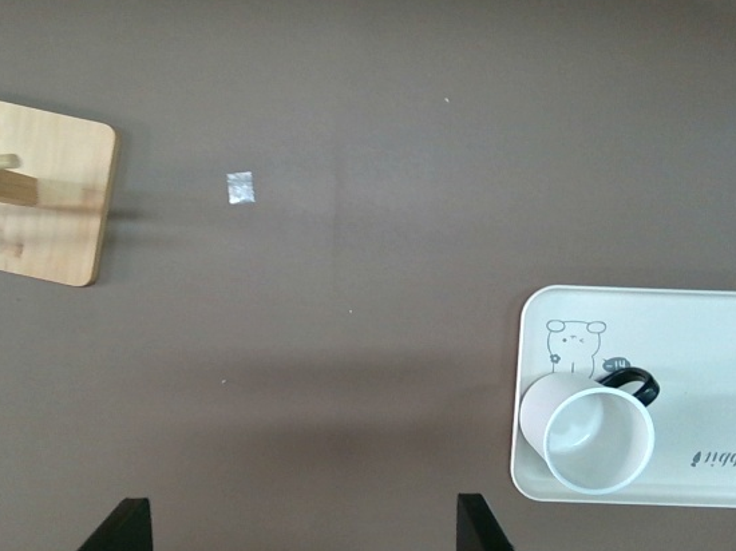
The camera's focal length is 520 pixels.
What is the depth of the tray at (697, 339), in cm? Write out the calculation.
Actual size: about 21.9 cm
Opposite edges: (636, 502), (643, 289)
Apparent size = sqrt((643 - 636)^2 + (502 - 289)^2) = 213 px
Distance = focal length * actual size / apparent size = 520 * 21.9 / 213 = 53.5 cm
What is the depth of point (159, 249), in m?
0.51
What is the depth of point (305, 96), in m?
0.50
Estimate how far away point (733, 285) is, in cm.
51.1
